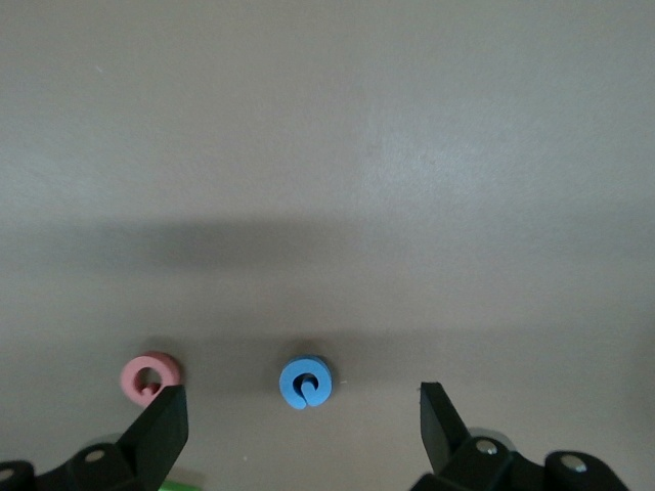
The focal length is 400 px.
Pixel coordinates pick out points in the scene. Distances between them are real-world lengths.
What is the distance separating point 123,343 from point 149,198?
92 millimetres

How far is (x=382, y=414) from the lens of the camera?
0.246m

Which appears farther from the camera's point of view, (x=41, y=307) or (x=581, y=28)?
(x=41, y=307)

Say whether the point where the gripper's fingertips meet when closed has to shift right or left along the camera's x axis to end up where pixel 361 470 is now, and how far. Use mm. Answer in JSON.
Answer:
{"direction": "right", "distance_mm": 31}

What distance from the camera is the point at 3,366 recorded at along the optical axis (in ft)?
0.812

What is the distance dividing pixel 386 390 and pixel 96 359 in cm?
18.2

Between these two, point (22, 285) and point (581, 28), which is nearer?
point (581, 28)

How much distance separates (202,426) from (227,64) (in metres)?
0.220

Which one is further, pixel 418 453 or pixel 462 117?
pixel 418 453

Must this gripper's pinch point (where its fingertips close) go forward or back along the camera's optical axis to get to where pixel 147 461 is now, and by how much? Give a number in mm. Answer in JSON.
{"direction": "back", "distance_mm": 47}

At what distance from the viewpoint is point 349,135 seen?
22.8 centimetres

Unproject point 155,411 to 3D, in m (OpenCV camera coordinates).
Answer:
(-0.056, 0.053, 0.126)

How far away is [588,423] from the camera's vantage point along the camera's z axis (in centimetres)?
24.5

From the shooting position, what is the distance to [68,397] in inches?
9.80

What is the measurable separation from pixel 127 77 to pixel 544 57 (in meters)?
0.238

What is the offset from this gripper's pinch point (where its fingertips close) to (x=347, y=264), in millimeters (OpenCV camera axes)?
(21, -49, 73)

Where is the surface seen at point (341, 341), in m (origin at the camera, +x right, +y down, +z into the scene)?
(0.007, 0.057, 0.242)

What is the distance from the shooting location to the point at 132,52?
0.738ft

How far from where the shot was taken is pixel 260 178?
23.2 cm

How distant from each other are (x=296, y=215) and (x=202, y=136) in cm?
7.1

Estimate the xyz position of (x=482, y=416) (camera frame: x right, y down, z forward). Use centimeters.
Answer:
(9.5, 10.6, 24.5)

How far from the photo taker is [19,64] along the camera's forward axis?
0.227 m

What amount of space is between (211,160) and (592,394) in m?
0.272

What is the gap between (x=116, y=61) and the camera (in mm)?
226

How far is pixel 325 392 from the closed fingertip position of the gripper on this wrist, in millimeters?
77
